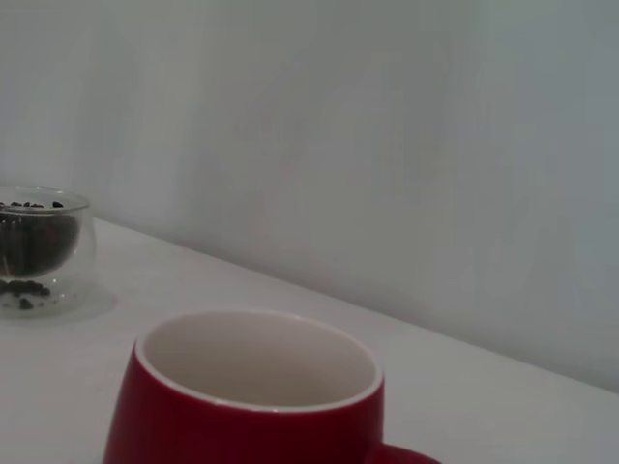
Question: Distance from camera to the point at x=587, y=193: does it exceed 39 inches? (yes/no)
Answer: No

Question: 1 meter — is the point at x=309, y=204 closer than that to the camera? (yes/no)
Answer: Yes

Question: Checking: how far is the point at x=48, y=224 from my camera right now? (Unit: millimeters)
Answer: Its depth is about 374 millimeters.

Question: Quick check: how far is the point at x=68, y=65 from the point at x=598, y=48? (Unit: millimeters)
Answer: It's about 550 millimeters.

